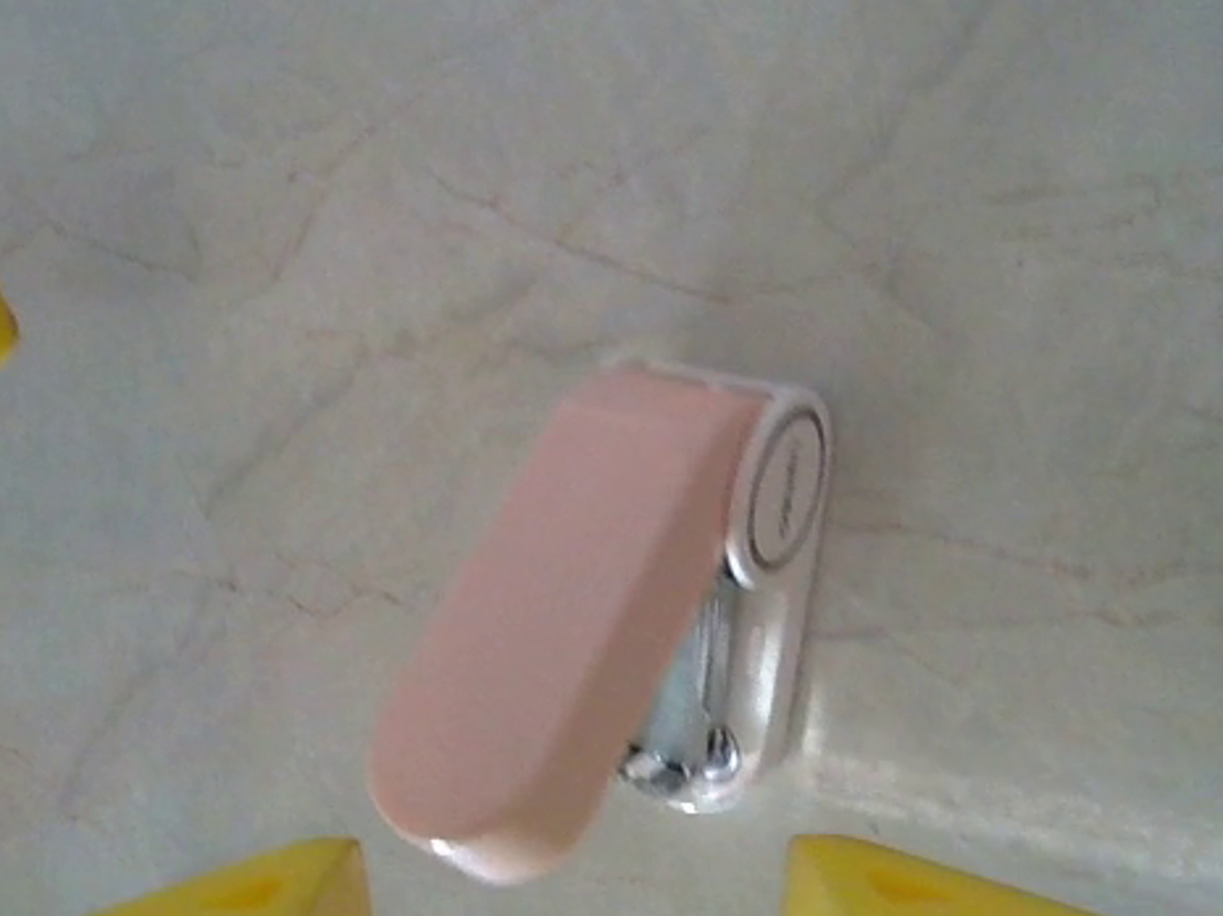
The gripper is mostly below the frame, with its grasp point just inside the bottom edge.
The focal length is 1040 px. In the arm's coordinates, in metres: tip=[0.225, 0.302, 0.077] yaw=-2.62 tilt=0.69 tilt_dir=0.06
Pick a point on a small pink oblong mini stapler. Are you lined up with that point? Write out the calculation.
Small pink oblong mini stapler: pixel (614, 630)
Where the gripper would land if lowered straight down: (848, 685)
Gap right in the picture ≈ -0.009 m
Gap up in the picture ≈ 0.018 m
Picture right, in the arm's axes = (cos(yaw), sin(yaw)) = (cos(-2.62), sin(-2.62)) = (-0.867, -0.498)
Picture up, in the arm's axes = (-sin(yaw), cos(yaw)) = (0.498, -0.867)
Move = gap right × picture right + gap up × picture up = -0.009 × (-0.867, -0.498) + 0.018 × (0.498, -0.867) = (0.017, -0.011) m
Goal = tip + move = (0.225, 0.302) + (0.017, -0.011) = (0.242, 0.291) m
Length of the move = √(0.017² + (-0.011)²) = 0.02025 m
Lined up (within 0.02 m)? 0.02025 ≥ 0.02, so no
